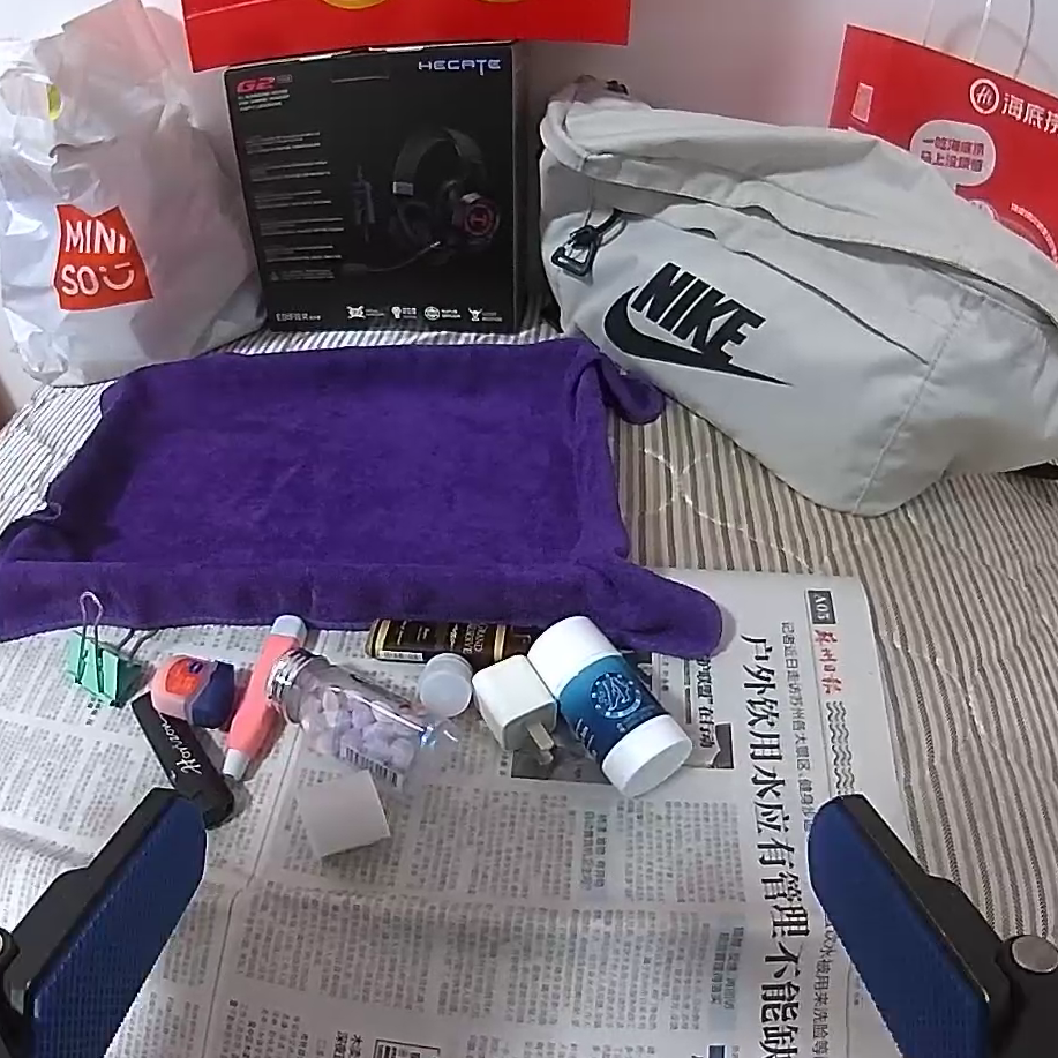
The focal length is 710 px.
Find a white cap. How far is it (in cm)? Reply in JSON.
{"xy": [655, 748], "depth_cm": 26.4}
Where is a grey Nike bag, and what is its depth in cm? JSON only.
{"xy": [803, 285], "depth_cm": 34.5}
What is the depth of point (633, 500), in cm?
40.7
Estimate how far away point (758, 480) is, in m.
0.418
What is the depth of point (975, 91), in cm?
31.2
